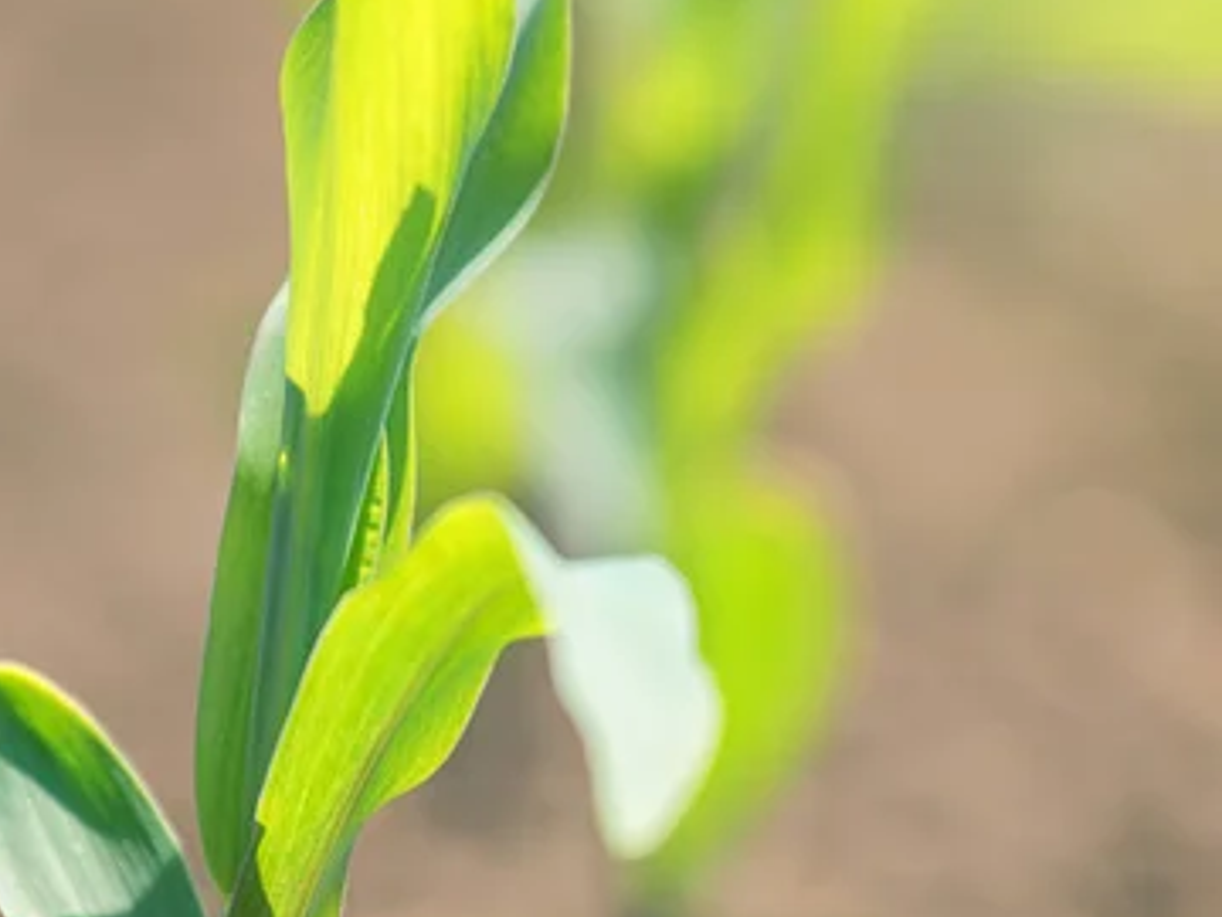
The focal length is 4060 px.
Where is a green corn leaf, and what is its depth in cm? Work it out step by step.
Pixel: (249, 589)
Edges: (215, 881), (283, 290)
Size in pixels = √((283 − 215)² + (881 − 290)²) = 595 px
Physical size ≈ 4.8 cm
Distance = focal length × physical size ÷ size in pixels = 4060 × 4.8 ÷ 595 = 32.8 cm
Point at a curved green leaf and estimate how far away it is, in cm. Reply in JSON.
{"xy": [96, 911], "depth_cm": 32.5}
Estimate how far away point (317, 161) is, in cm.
32.4
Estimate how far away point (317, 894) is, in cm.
31.7
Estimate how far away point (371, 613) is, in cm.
30.1
